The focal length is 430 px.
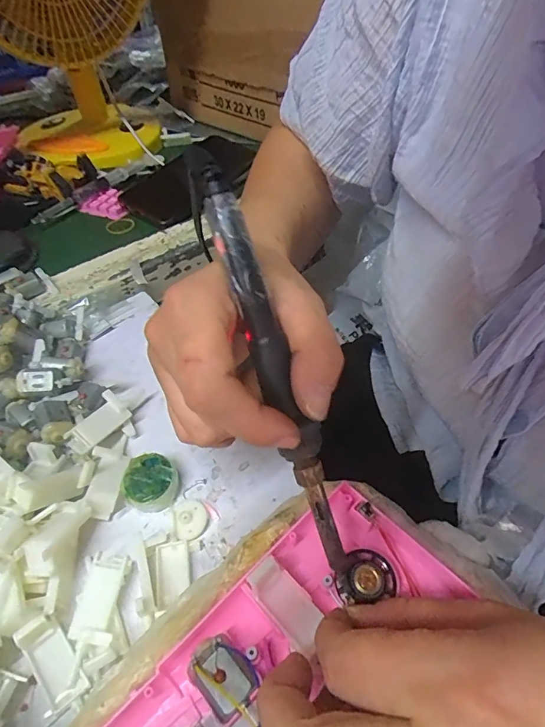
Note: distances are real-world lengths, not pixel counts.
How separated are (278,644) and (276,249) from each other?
0.20 m

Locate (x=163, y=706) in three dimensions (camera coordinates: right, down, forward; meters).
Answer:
(-0.045, 0.142, 0.178)

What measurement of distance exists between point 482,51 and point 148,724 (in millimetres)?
303

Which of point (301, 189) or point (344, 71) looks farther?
point (301, 189)

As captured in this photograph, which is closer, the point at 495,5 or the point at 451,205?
the point at 495,5

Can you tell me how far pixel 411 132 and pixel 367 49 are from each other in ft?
0.24

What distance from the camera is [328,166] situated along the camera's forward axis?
30.3 centimetres

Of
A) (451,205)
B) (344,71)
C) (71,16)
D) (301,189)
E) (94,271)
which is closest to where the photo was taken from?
(451,205)

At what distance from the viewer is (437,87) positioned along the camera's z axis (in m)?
0.20

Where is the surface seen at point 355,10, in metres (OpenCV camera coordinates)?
(0.047, -0.200, 0.244)

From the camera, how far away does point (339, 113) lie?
279 mm

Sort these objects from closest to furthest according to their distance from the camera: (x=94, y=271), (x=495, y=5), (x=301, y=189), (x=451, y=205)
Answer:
(x=495, y=5) → (x=451, y=205) → (x=301, y=189) → (x=94, y=271)

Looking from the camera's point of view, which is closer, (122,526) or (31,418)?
(122,526)

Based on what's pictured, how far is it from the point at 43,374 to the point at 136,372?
67 mm

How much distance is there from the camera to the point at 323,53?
0.28 m

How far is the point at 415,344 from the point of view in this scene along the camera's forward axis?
24.7cm

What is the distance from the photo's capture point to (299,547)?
0.722ft

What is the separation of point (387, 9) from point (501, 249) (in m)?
0.15

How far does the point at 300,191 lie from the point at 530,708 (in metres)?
0.29

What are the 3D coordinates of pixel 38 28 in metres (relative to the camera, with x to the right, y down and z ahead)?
(-0.260, -0.372, 0.478)

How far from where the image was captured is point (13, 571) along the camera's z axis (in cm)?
21.7

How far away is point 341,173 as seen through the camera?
0.30 meters

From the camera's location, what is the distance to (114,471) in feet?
0.89
